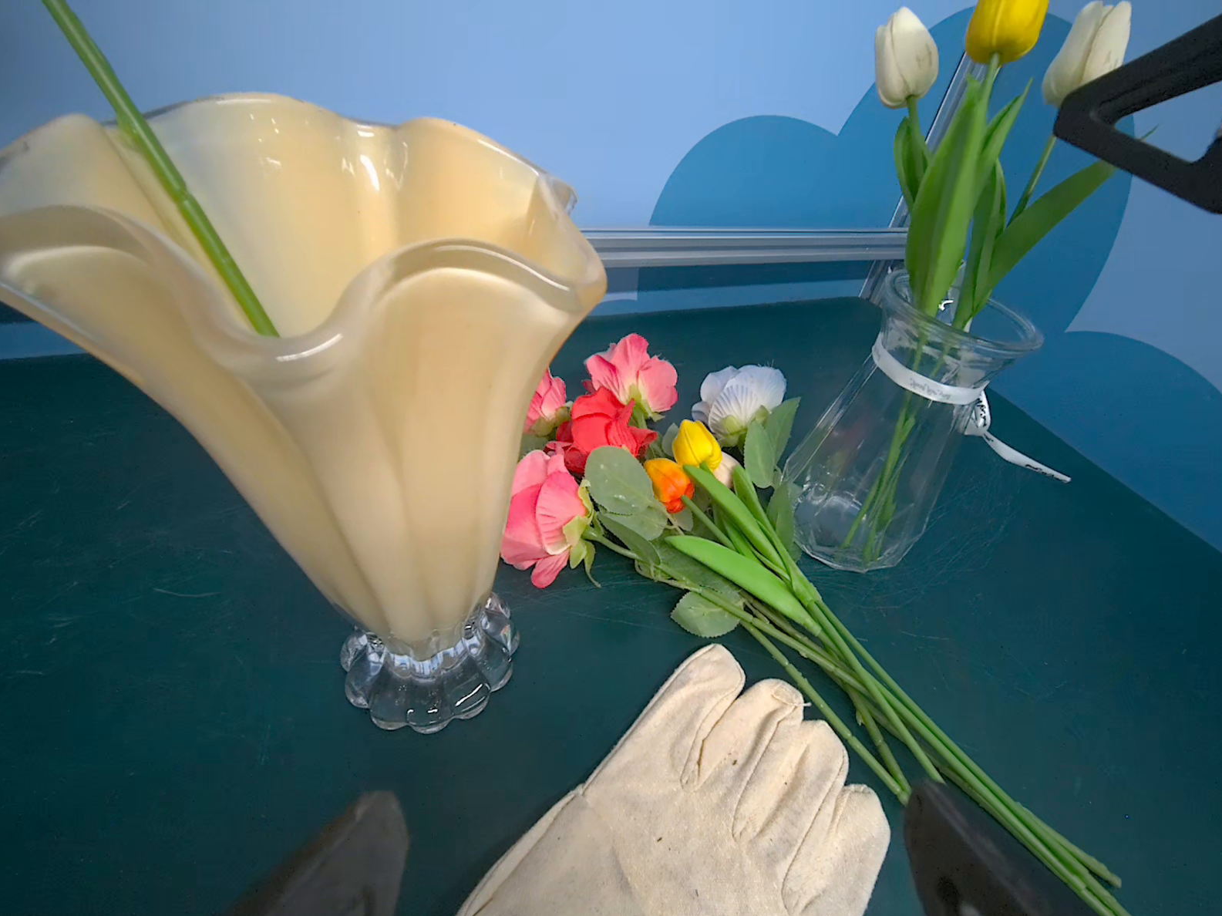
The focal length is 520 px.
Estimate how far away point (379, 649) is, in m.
0.247
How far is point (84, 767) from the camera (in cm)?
22.4
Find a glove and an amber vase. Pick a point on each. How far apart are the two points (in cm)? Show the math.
Glove: at (709, 818), depth ~ 25.3 cm
Amber vase: at (309, 362), depth ~ 10.3 cm
Gap in the image plane ~ 19.7 cm
Depth gap = 25.3 - 10.3 = 15.0 cm
Straight-line distance = sqrt(gap in the image plane**2 + depth gap**2) = sqrt(19.7**2 + 15.0**2) = 24.8 cm
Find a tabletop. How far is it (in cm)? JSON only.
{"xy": [125, 560], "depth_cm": 28.7}
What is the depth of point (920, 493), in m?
0.345
